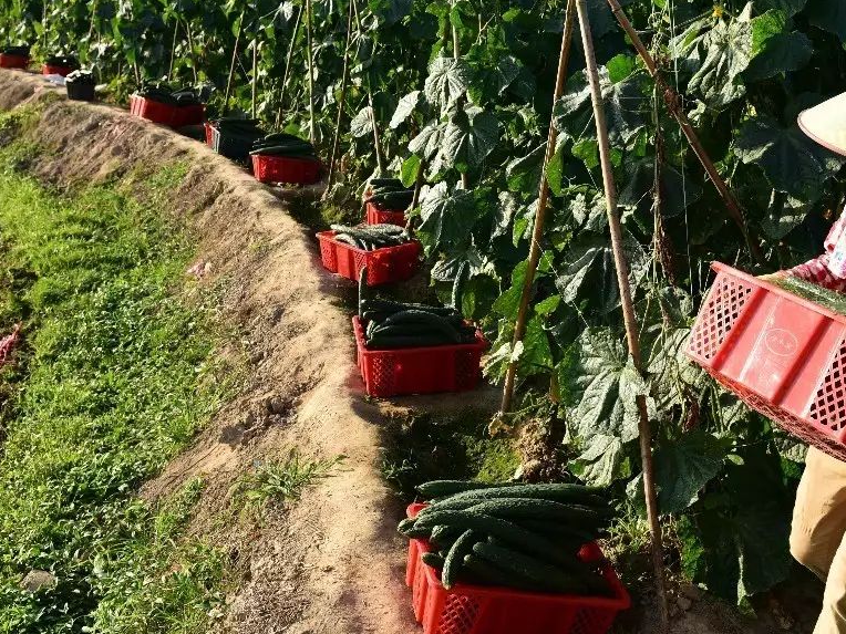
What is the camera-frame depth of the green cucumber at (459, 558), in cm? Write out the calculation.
Edges: (471, 528), (443, 587)
Actual span across the line of sight ~ 21.4 cm
Span in the image = sqrt((471 - 443)**2 + (587 - 528)**2) = 65 px
Focal length ~ 1080 px
Depth = focal length * actual span / span in the image = 1080 * 21.4 / 65 = 355.6 cm
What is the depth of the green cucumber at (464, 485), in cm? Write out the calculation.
Edges: (420, 500), (507, 483)
Actual span across the line of sight ~ 33.0 cm
Span in the image = sqrt((507 - 420)**2 + (500 - 483)**2) = 89 px
Depth = focal length * actual span / span in the image = 1080 * 33.0 / 89 = 400.4 cm
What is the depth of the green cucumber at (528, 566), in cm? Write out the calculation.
Edges: (471, 548), (585, 591)
Actual span across the line of sight ~ 39.7 cm
Span in the image = sqrt((585 - 471)**2 + (591 - 548)**2) = 122 px
Depth = focal length * actual span / span in the image = 1080 * 39.7 / 122 = 351.4 cm
